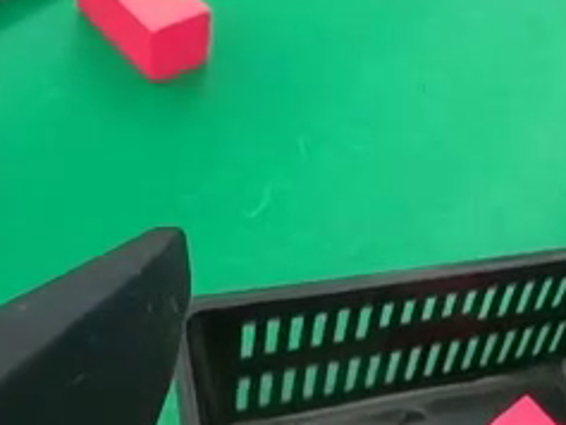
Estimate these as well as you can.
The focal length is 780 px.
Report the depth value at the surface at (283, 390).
Maybe 242 millimeters.

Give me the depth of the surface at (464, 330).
Close to 245 millimeters.

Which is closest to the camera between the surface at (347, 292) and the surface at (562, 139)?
Closer: the surface at (347, 292)

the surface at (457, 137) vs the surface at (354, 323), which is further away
The surface at (457, 137), it's more distant.

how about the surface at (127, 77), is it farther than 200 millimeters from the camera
Yes.

